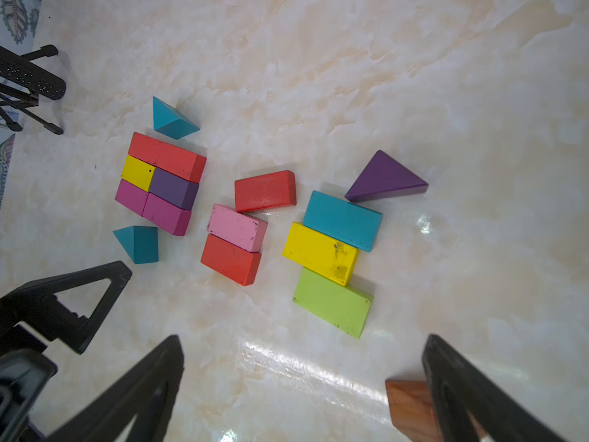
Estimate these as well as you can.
Tool tip moves 19 centimetres along its heading. Still short of the rectangle near (318, 252) afterwards?
Answer: no
what's the forward distance to the pink brick near (240, 229) from the fingertips along the tool axis
(Unit: cm) No need to be exact. Digits only.
Answer: 15
Under 24 centimetres from my fingertips to the green block near (338, 304)?
Answer: yes
